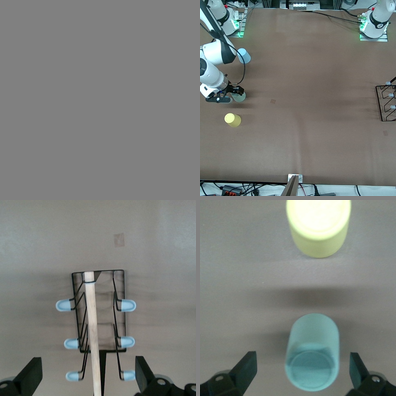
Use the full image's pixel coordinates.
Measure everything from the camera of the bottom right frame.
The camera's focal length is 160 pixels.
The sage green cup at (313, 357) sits 0.010 metres from the gripper's fingertips.
